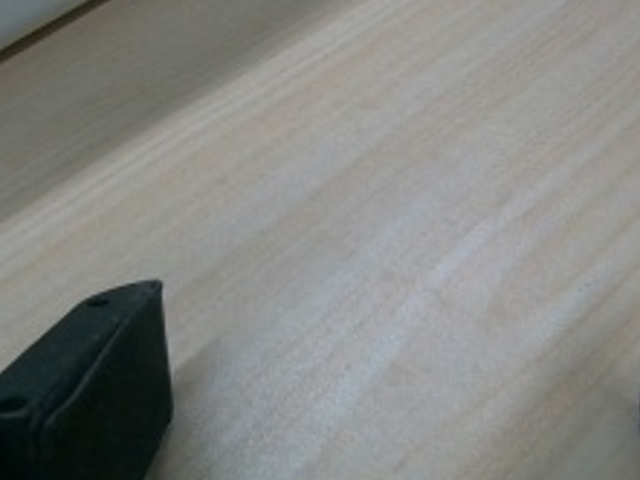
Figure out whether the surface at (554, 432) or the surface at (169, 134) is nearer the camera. surface at (554, 432)
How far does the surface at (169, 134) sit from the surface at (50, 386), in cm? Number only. 8.5
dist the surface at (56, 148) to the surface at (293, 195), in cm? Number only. 5.3
